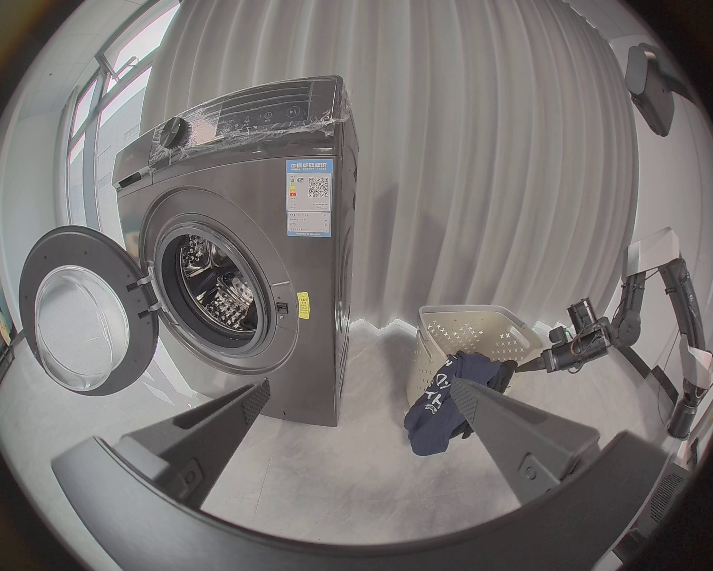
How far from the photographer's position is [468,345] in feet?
2.214

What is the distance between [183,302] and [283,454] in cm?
52.2

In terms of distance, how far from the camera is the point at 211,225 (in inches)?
11.20

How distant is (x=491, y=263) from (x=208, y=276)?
1264 mm

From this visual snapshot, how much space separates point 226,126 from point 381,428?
829 mm

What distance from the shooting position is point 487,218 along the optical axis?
0.713 meters

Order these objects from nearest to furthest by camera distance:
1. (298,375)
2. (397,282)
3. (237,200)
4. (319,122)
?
(319,122) < (237,200) < (298,375) < (397,282)

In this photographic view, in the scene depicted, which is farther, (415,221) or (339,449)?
(415,221)

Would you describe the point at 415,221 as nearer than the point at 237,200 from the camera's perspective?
No

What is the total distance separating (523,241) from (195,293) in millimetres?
1417

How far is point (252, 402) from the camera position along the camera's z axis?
0.265 feet

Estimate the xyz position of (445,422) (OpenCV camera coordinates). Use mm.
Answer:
(203, 311, 356)

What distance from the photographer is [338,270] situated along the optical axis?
30.7 centimetres

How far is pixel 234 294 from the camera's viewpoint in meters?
0.664

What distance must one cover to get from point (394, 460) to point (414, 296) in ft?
2.377

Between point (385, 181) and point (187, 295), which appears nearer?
point (187, 295)

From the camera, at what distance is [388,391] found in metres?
0.678

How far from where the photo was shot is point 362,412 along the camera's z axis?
598 mm

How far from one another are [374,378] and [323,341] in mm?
485

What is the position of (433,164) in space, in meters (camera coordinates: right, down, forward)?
(0.326, -0.507, 0.698)

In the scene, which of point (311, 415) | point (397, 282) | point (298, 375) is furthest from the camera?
point (397, 282)

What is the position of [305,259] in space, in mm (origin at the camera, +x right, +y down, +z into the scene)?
(-77, -40, 288)

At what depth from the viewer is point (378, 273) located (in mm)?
893
